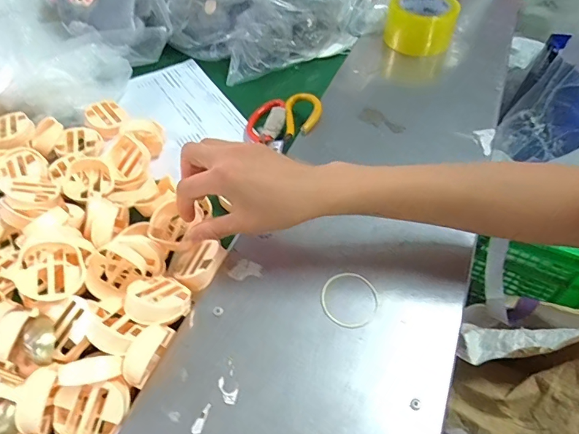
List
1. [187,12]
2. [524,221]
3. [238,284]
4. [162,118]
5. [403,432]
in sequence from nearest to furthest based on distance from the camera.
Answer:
[403,432]
[524,221]
[238,284]
[162,118]
[187,12]

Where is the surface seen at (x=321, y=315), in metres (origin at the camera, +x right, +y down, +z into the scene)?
(0.030, 0.092, 0.398)

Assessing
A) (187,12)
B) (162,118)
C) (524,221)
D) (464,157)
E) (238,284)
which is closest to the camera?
(524,221)

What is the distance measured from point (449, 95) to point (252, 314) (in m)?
0.422

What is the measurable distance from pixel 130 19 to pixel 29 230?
1.342 ft

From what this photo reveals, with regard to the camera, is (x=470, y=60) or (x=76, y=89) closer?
(x=76, y=89)

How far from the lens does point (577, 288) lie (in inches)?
28.59

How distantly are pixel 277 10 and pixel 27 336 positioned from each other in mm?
559

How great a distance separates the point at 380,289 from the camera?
41.9 centimetres

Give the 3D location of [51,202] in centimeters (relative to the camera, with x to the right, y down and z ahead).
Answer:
(-26.5, -1.6, 47.0)

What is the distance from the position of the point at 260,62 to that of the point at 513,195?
45.2cm

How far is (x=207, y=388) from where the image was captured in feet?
1.181

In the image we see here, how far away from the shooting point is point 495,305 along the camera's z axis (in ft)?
2.381

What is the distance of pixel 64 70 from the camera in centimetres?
58.7

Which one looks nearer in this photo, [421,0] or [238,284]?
[238,284]

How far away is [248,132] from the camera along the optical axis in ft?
1.959

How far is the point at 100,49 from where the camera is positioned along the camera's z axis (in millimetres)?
647

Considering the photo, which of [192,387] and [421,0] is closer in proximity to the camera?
[192,387]

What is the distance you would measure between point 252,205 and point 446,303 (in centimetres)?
20.6

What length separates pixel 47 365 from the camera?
1.156 ft

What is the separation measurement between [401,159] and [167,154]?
311mm

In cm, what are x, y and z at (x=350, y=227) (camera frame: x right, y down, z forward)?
(6.5, 1.1, 45.4)

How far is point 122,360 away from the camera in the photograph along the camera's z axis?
1.152 ft
